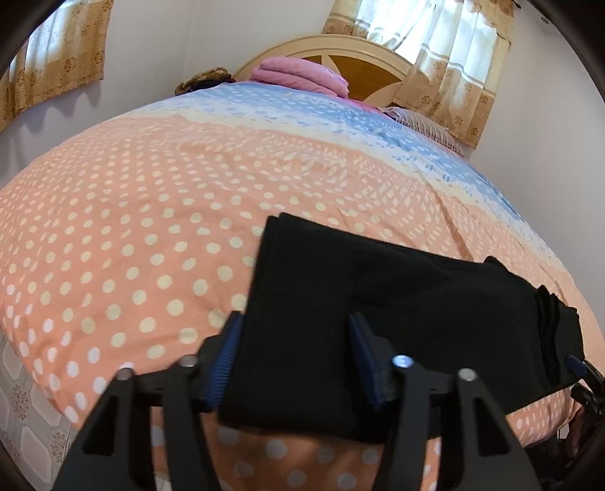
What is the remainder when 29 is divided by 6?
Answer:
The remainder is 5.
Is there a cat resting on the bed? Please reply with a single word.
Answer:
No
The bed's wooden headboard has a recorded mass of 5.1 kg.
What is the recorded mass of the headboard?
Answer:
The recorded mass of the headboard is 5.1 kg.
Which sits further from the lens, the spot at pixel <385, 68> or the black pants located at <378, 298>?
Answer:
spot at pixel <385, 68>
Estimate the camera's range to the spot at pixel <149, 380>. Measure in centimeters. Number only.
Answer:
6.3
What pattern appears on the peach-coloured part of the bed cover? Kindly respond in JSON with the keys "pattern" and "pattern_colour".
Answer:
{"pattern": "polka dots", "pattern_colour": "white"}
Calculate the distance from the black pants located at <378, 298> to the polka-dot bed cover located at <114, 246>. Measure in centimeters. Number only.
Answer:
18.0
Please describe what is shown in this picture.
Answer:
A gripper is positioned at a folded black garment lying on a bed with a peach, white and blue cover, with a wooden headboard and curtained windows in the background.
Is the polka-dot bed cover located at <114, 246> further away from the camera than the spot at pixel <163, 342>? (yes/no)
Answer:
Yes
